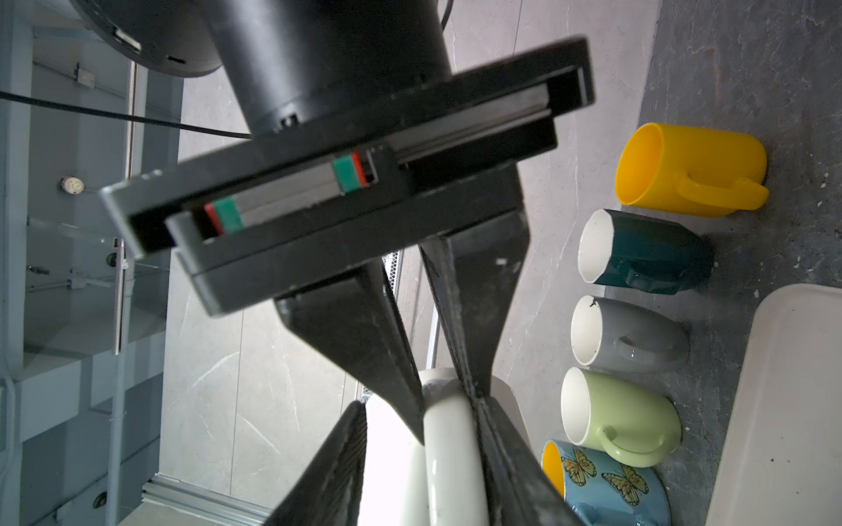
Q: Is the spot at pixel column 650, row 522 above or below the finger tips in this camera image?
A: below
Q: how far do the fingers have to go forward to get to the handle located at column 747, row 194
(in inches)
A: 7.0
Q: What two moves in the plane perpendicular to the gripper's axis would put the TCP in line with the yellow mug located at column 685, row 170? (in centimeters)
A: right by 25.1, up by 2.6
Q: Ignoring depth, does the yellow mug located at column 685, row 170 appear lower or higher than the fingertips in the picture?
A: higher
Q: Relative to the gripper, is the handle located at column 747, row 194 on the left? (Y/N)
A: N
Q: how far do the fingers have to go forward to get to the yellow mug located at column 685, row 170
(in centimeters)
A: 21.3
